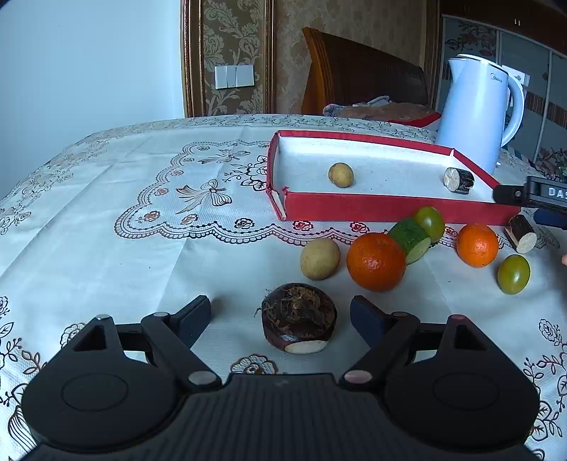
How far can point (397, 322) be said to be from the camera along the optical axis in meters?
0.093

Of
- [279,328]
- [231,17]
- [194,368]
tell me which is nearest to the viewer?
[194,368]

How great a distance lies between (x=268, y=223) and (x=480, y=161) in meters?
0.453

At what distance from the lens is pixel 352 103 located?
1296mm

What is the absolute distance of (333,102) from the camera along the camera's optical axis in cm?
118.1

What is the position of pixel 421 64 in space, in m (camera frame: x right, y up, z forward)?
(1.470, 1.789, 2.047)

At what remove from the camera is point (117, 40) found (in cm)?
56.6

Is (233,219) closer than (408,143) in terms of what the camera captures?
Yes

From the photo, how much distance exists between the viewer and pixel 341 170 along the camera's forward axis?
11.24 inches

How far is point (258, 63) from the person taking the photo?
0.912 metres

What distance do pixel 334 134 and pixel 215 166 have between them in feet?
0.595

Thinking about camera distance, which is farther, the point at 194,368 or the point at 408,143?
the point at 408,143

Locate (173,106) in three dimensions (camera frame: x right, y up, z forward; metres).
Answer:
(-0.380, 0.457, 0.806)

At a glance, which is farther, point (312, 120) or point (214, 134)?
point (312, 120)

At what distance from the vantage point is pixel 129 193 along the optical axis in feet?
0.938

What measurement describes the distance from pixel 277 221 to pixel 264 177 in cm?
9.7

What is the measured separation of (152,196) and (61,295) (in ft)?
0.519

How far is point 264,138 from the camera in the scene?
457 millimetres

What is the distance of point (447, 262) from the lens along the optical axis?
201 mm

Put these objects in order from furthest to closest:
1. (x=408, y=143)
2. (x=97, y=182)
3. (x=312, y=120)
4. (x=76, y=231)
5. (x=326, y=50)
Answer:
(x=326, y=50) > (x=312, y=120) > (x=408, y=143) > (x=97, y=182) > (x=76, y=231)

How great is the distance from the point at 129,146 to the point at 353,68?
4.289 feet

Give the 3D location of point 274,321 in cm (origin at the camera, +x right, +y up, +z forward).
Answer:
(-0.3, -4.4, 13.3)

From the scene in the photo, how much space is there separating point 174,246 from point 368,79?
1.621 meters
